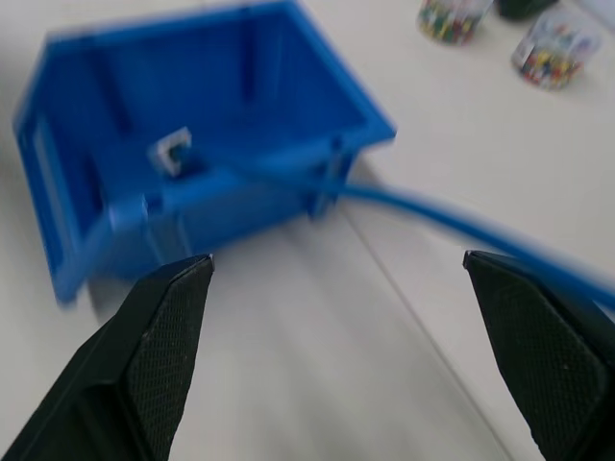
(1) how far away is the surface at (364, 411) from the camera in this shot
Tell me briefly.
Solution: That's 207 mm.
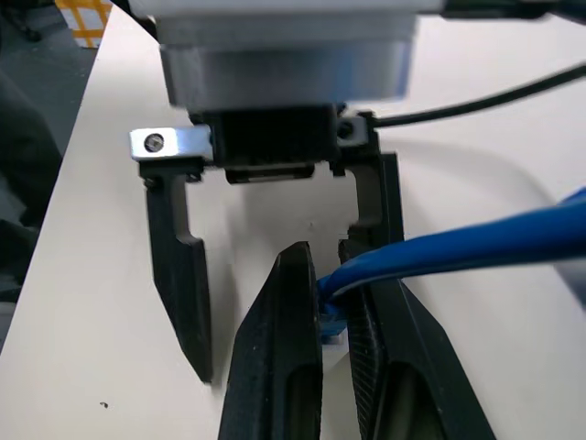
(2) how far away is the surface at (425, 206) from the camera in this shot
Tell me briefly.
Solution: That's 166 mm.
